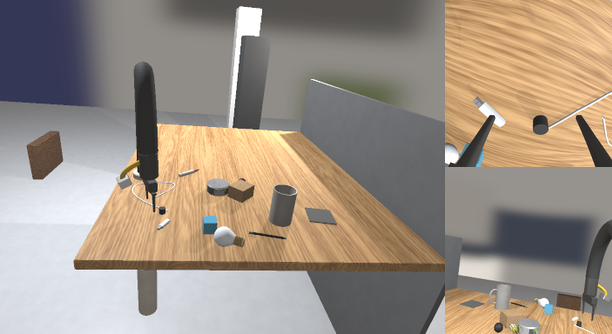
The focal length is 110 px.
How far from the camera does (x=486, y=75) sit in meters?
0.129

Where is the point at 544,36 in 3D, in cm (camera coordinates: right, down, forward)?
(1.6, -4.9, 10.8)

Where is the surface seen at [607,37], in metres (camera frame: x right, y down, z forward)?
(0.093, -0.056, 0.101)

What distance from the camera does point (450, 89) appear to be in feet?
0.464

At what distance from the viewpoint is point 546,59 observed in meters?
0.118

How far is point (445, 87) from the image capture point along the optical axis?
141mm

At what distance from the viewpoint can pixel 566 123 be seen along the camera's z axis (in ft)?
0.494

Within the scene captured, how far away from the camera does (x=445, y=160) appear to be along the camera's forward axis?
156 mm

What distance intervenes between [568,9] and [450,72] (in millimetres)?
167

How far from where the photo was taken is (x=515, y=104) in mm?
142

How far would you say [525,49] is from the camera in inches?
4.54

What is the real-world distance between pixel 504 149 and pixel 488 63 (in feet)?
0.528

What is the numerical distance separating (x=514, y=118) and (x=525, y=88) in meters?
0.050

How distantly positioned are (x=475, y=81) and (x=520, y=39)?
0.078 metres

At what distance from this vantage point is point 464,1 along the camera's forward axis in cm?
9.4

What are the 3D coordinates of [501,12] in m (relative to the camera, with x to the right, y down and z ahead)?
(-0.029, -0.075, 0.101)
